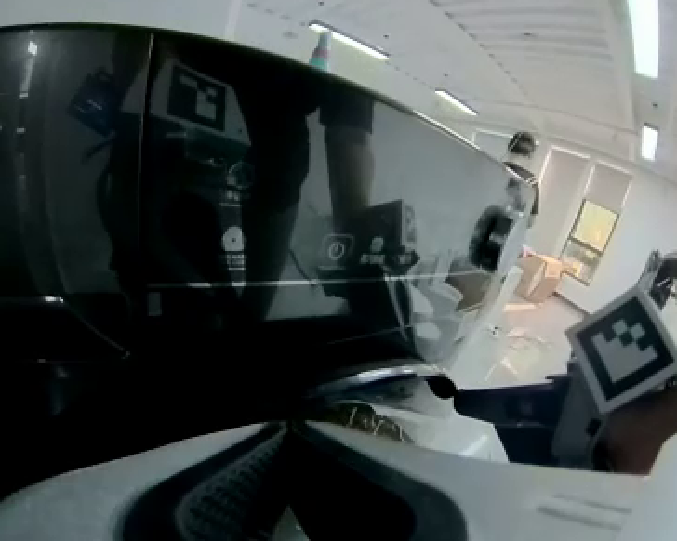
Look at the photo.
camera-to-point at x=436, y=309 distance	232 mm
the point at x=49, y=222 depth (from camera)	62 mm
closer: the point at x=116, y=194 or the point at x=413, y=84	The point at x=116, y=194
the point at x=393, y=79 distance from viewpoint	4663 mm
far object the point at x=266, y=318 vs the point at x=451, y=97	The point at x=451, y=97
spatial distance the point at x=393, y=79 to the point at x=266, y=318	5834 mm
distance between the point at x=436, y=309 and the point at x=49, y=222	248 mm
